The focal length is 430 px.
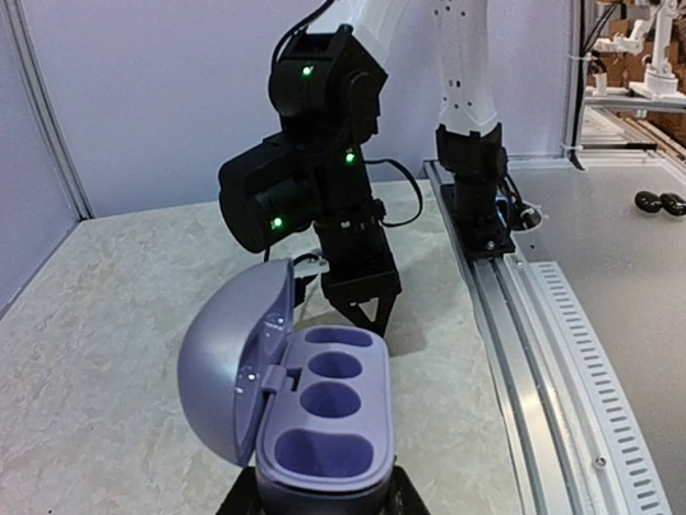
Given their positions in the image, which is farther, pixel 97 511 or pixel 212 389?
pixel 97 511

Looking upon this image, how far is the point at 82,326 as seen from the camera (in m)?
0.516

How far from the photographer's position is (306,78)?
29.8 cm

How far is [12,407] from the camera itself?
0.400 meters

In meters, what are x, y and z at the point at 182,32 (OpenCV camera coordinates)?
(-0.272, -0.392, 0.649)

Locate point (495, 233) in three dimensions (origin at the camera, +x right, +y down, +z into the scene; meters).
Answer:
(0.204, -0.032, 0.559)

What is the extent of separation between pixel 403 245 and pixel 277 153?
310 millimetres

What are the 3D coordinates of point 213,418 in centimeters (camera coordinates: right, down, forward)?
(-2.3, 2.8, 7.1)

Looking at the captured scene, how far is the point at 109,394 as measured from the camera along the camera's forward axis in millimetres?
416

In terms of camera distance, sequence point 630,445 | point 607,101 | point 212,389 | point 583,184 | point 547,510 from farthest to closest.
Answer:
point 607,101 → point 583,184 → point 630,445 → point 547,510 → point 212,389

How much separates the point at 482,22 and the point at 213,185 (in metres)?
0.589

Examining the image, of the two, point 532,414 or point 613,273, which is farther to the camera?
point 613,273

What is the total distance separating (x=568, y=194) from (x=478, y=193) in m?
0.214

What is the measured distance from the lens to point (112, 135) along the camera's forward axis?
29.97 inches

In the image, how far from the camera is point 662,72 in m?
0.959

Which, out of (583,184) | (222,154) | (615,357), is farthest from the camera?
(222,154)

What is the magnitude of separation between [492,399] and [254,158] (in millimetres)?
292

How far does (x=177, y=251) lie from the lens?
0.643 m

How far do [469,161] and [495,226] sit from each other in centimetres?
10.6

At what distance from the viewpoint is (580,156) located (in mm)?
762

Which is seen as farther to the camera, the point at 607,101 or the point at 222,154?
the point at 607,101

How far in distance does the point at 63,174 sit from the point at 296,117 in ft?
2.391

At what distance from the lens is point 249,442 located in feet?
0.244
